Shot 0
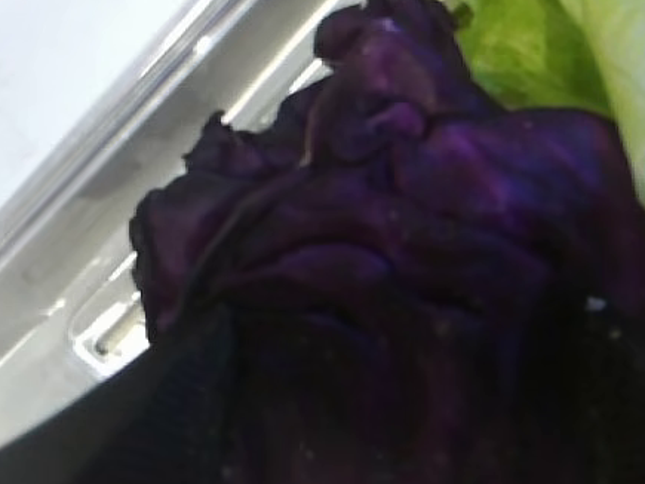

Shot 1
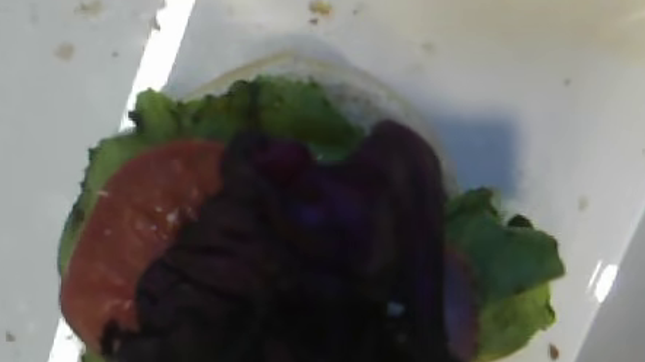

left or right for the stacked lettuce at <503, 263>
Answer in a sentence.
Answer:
To bring the tool in line with the stacked lettuce at <503, 263>, nudge it right.
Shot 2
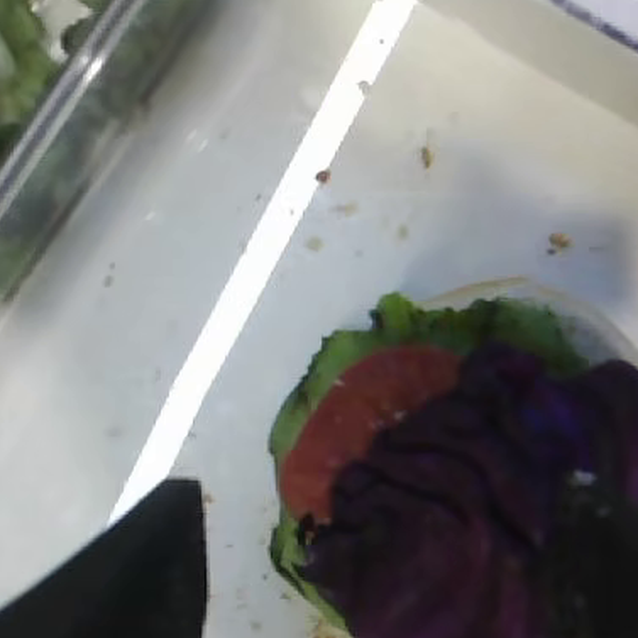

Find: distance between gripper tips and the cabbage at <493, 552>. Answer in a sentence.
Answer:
From the end effector fingertips to the cabbage at <493, 552> it is 46 millimeters.
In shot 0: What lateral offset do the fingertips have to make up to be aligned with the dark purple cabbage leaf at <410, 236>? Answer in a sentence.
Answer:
The arm's lateral step to align the jaws with the dark purple cabbage leaf at <410, 236> is 1 millimeter to the right.
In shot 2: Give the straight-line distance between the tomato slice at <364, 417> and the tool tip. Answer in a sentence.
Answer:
The gap between the jaw tips and the tomato slice at <364, 417> is about 71 millimeters.
